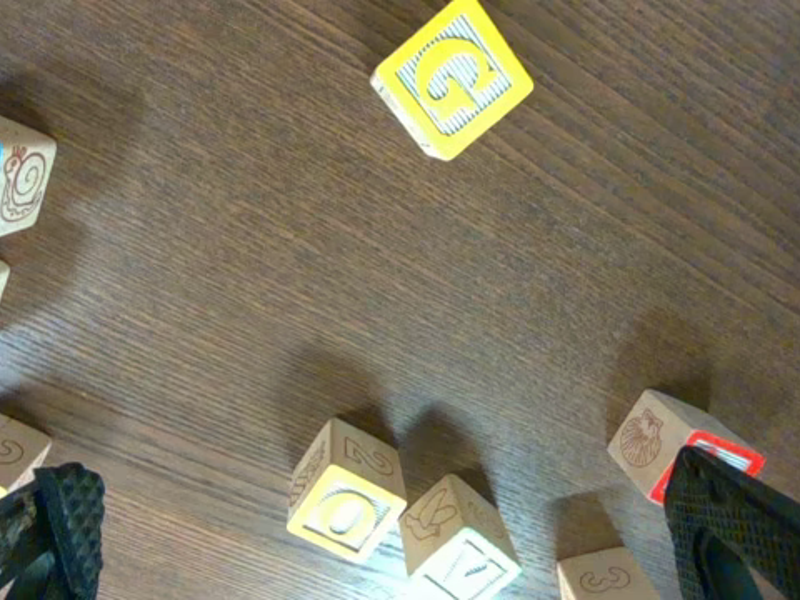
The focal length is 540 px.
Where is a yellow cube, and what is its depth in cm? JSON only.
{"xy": [450, 82], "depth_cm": 13.9}
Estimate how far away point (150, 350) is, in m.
0.190
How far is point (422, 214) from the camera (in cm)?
18.0
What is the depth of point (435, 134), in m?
0.143
